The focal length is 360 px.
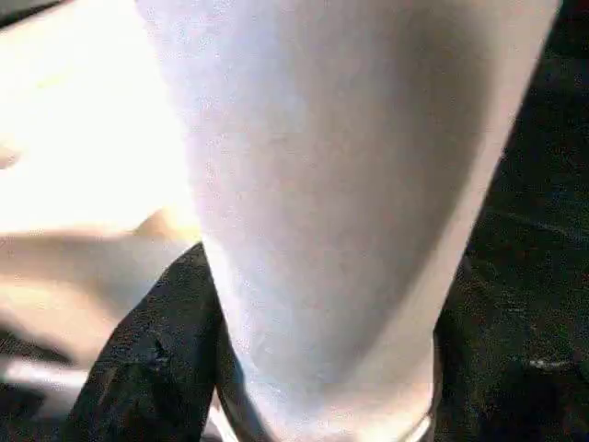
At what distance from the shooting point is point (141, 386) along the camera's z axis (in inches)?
2.36

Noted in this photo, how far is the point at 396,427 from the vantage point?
0.079m

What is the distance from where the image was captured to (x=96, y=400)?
5.7cm

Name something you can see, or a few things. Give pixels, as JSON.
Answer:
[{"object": "leg", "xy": [341, 184]}]

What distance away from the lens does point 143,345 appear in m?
0.065

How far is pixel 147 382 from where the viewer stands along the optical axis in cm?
6.1

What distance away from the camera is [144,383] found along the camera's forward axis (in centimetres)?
6.0
